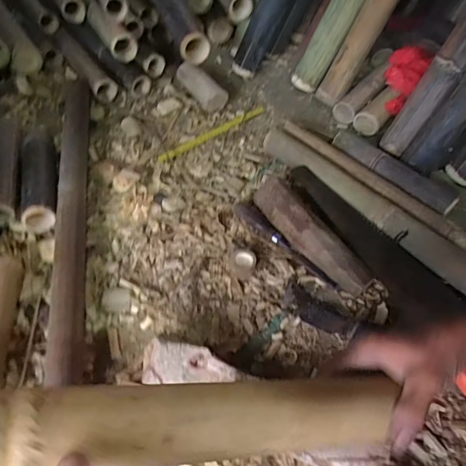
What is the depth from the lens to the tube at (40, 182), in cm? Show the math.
Edges: (38, 130), (38, 234)
Real span across the line of sight ≈ 19.9 cm
Apparent span = 234 - 130 = 104 px
Focal length ≈ 400 px
Distance from the camera = focal length × real span / apparent span = 400 × 19.9 / 104 = 76.5 cm
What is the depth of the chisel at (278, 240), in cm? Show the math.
Edges: (244, 200), (334, 288)
Real span across the line of sight ≈ 22.5 cm
Apparent span = √((334 - 244)² + (288 - 200)²) = 126 px
Distance from the camera = focal length × real span / apparent span = 400 × 22.5 / 126 = 71.4 cm
